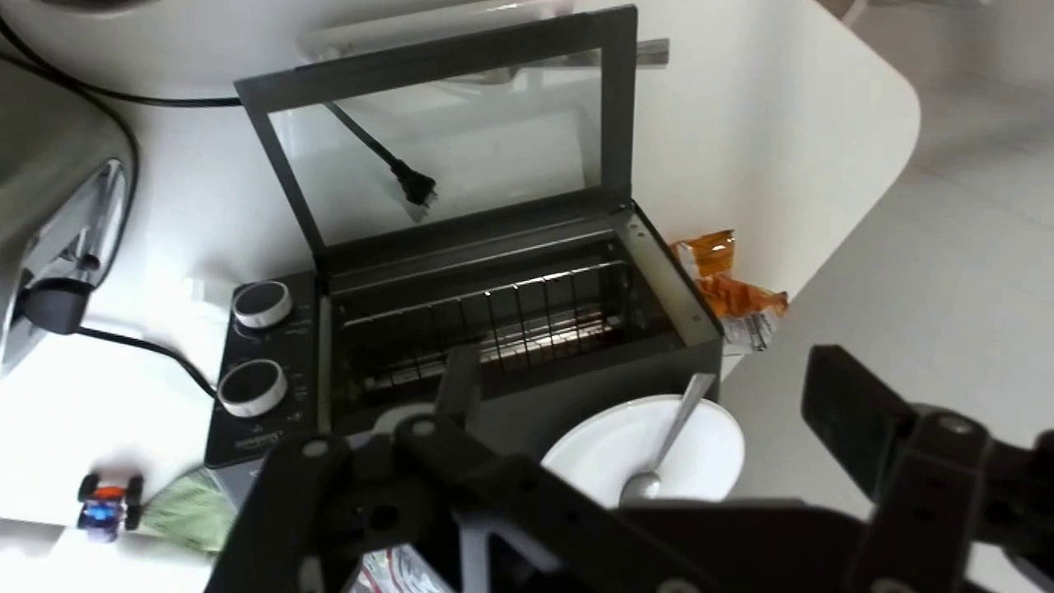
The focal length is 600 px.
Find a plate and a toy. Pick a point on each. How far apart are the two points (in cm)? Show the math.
Plate: at (609, 445), depth ≈ 43.4 cm
Toy: at (111, 505), depth ≈ 59.6 cm
Offset in the image plane ≈ 48.0 cm
Depth offset = 59.6 − 43.4 = 16.2 cm
Straight-line distance = √(offset in the image plane² + depth offset²) = √(48.0² + 16.2²) = 50.7 cm
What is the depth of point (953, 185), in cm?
127.4
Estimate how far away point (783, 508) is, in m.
0.096
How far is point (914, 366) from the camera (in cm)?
113.7
